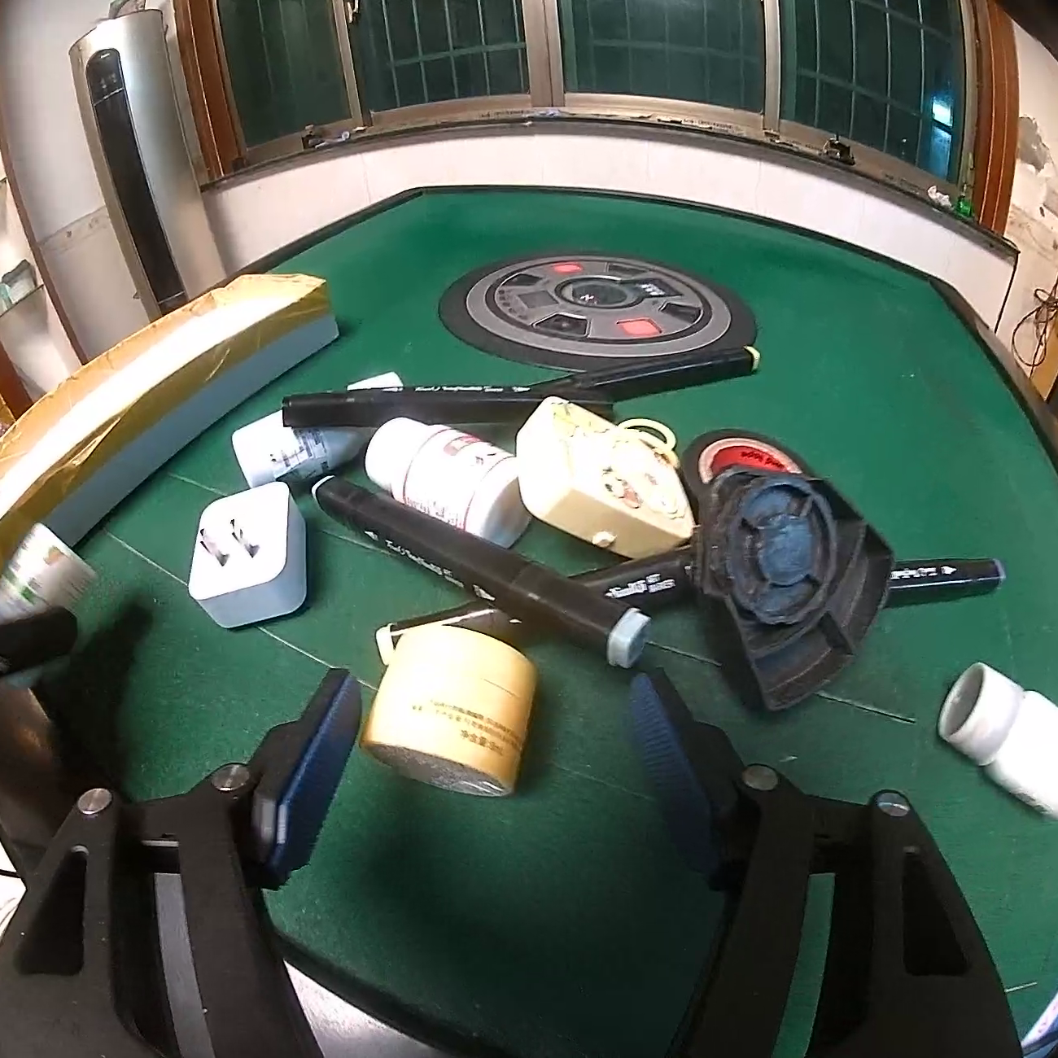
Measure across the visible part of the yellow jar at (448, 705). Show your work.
Physical span: about 3.6 cm
Edge pixels: (378, 687), (529, 726)
Span in the image = sqrt((529 - 378)^2 + (726 - 687)^2) = 156 px
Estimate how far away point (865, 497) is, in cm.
17.7
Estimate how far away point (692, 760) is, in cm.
7.7
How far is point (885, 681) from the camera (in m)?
0.125
